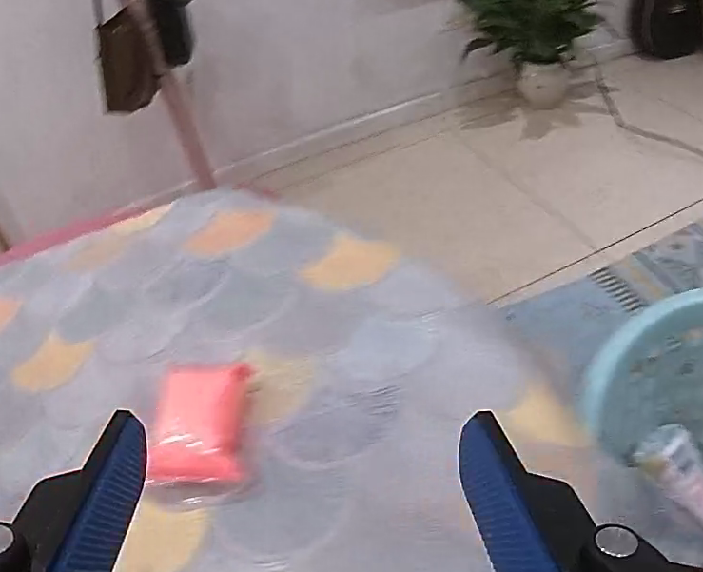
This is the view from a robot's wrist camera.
Query: The potted plant at pixel [533, 21] and pixel [316, 263]: which one is nearer to the camera? Reply in plain English.
Result: Comparing the potted plant at pixel [533, 21] with pixel [316, 263], the nearer to the camera is pixel [316, 263].
Query: Straight-line distance, pixel [316, 263] to the potted plant at pixel [533, 21]? Reply in plain English.
Result: The distance of pixel [316, 263] from the potted plant at pixel [533, 21] is about 1684 millimeters.
Query: Give the depth of pixel [309, 172] relative to the camera. Reply in plain English.
Result: From the lens, pixel [309, 172] is about 1875 millimeters away.
Query: Give me the depth of pixel [400, 170]. Reply in plain English.
Result: The camera's distance to pixel [400, 170] comes out to 1776 millimeters.
Query: What is the depth value of pixel [48, 344]? Reply in plain English.
Result: The distance between the lens and pixel [48, 344] is 337 millimeters.
Query: What is the depth value of pixel [270, 246]? Reply in plain English.
Result: The camera's distance to pixel [270, 246] comes out to 360 millimeters.
Query: What's the distance from my viewpoint to pixel [606, 398]? Reply in plain English.
Result: The estimated depth of pixel [606, 398] from the camera is 337 millimeters.
